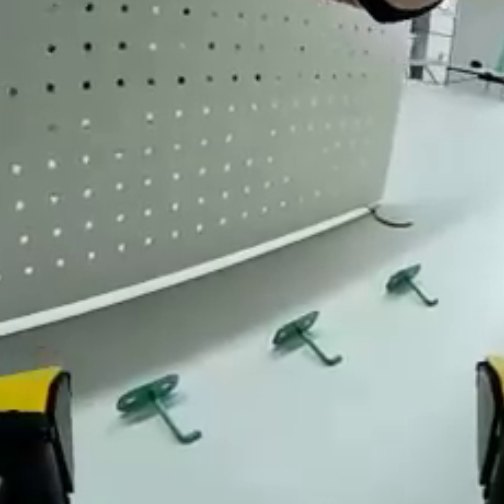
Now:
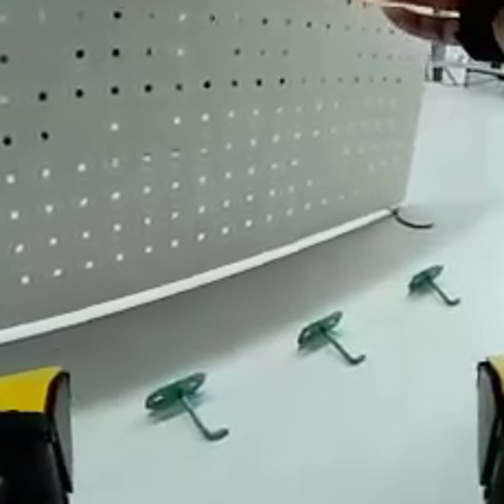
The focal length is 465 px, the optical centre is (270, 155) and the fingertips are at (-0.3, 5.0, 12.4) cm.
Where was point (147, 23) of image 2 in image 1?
[120, 16]
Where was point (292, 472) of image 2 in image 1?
[270, 475]
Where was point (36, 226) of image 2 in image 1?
[6, 224]
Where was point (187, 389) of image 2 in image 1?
[159, 391]
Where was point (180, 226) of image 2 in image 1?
[154, 224]
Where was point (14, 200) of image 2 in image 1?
out of view
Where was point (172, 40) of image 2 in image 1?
[145, 34]
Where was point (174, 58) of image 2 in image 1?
[146, 52]
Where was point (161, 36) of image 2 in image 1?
[133, 29]
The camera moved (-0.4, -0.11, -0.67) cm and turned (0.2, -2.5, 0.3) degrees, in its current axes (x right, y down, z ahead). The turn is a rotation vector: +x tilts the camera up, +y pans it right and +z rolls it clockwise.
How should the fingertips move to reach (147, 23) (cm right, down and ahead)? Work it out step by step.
Same point in image 1: (120, 16)
Lens distortion: too large to triangulate
Estimated depth ≈ 30.4 cm
Right of the camera ≈ -8.4 cm
Down from the camera ≈ -9.2 cm
From the fingertips = (right, down, depth) - fingertips = (-8.4, -9.2, 30.4) - (-0.3, 5.0, 12.4) = (-8.1, -14.2, 18.0) cm
Would closing now pinch that exact spot? no
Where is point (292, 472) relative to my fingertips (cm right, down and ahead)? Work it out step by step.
Same point in image 1: (270, 475)
Lens distortion: too large to triangulate
Estimated depth ≈ 22.1 cm
Right of the camera ≈ 1.3 cm
Down from the camera ≈ 18.1 cm
From the fingertips = (right, down, depth) - fingertips = (1.3, 18.1, 22.1) - (-0.3, 5.0, 12.4) = (1.6, 13.1, 9.7) cm
Would closing now pinch that exact spot? no
